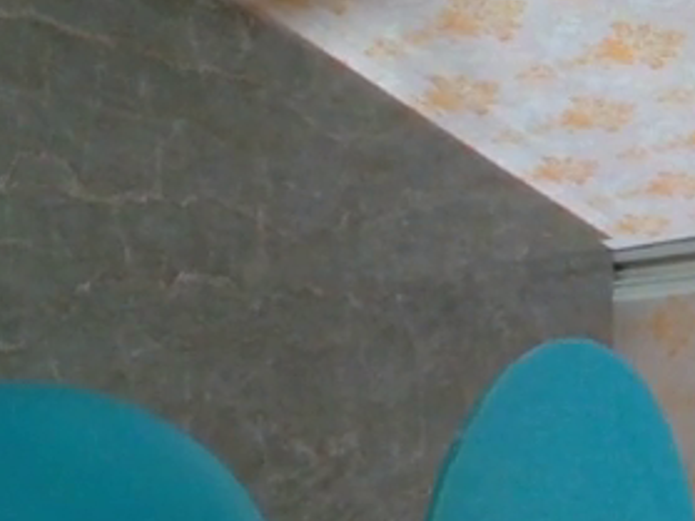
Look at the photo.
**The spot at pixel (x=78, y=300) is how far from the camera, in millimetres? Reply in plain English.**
Seen from the camera, the spot at pixel (x=78, y=300) lies at a depth of 435 mm.

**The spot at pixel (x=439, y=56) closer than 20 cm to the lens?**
No

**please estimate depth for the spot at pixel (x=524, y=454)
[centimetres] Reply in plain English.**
From the lens, the spot at pixel (x=524, y=454) is about 11.2 cm away.

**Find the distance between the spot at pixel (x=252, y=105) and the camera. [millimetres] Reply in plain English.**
The camera is separated from the spot at pixel (x=252, y=105) by 527 mm.

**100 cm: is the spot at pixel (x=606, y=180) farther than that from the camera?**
No

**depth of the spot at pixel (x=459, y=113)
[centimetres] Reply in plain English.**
The z-distance from the camera to the spot at pixel (x=459, y=113) is 64.8 cm.

